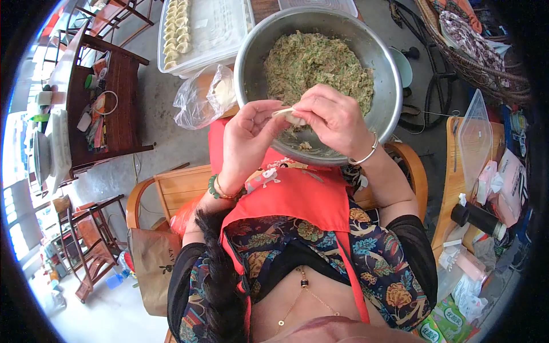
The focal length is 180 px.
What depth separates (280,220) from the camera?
0.816 feet

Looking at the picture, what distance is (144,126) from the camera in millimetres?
981

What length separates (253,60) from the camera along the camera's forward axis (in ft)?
1.17

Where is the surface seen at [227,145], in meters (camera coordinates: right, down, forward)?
(-0.062, -0.032, 0.233)

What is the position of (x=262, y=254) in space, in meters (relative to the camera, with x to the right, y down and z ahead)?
(-0.013, 0.105, 0.197)

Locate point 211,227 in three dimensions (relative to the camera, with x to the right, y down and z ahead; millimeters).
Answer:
(-90, 86, 236)

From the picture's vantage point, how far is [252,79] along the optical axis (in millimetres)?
376

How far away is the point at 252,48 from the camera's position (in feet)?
1.06

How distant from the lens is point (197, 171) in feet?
2.09

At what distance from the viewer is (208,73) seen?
1.410 feet

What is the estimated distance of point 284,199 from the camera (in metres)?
0.23

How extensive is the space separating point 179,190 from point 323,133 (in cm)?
83.3

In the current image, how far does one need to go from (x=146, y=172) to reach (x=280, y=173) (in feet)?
4.06

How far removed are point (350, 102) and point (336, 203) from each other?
149 millimetres

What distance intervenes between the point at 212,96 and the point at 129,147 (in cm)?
92.0

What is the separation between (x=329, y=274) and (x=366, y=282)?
4.7 centimetres

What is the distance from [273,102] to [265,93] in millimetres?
229

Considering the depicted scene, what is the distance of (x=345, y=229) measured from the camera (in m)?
0.21
